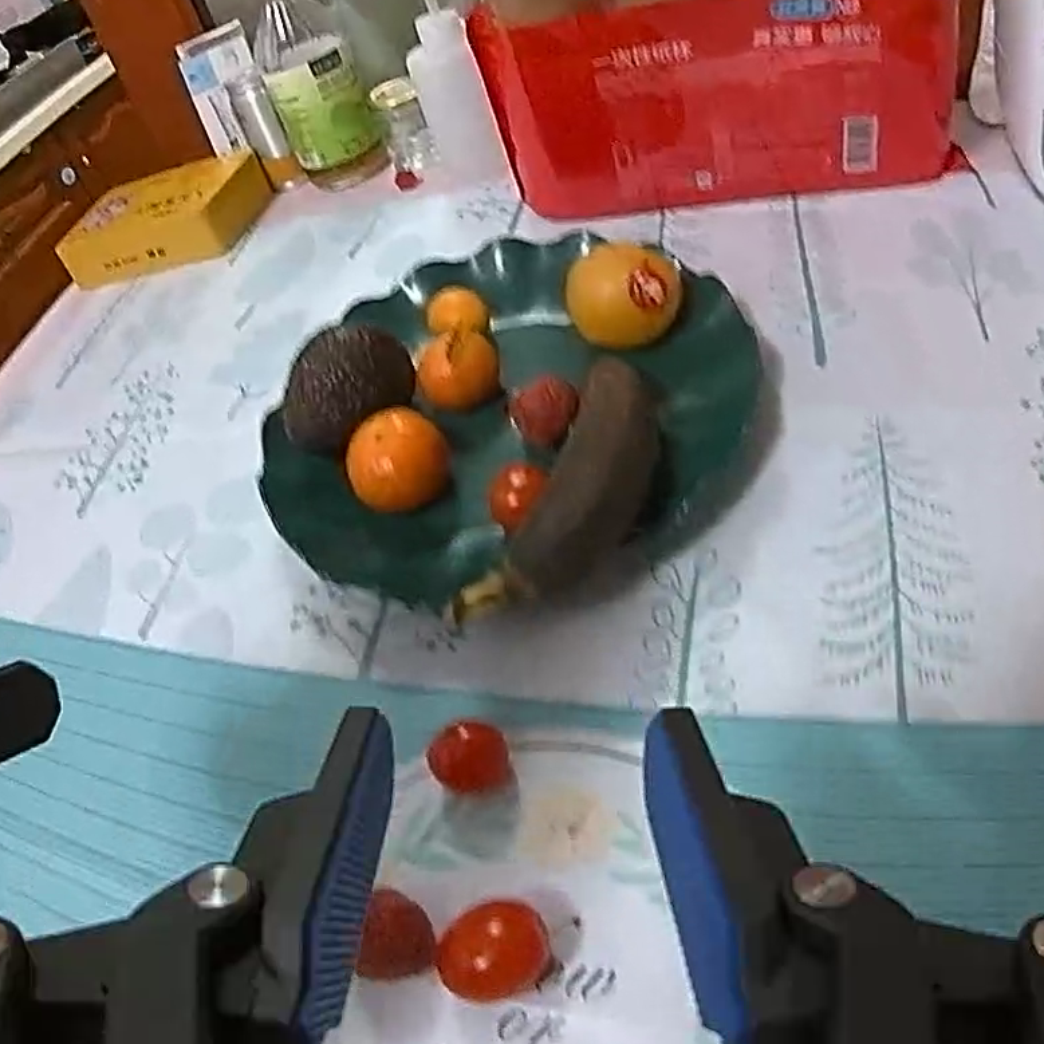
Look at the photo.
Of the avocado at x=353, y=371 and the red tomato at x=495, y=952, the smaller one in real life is the red tomato.
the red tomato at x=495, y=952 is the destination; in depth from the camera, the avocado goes closer
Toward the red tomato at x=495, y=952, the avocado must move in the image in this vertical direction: down.
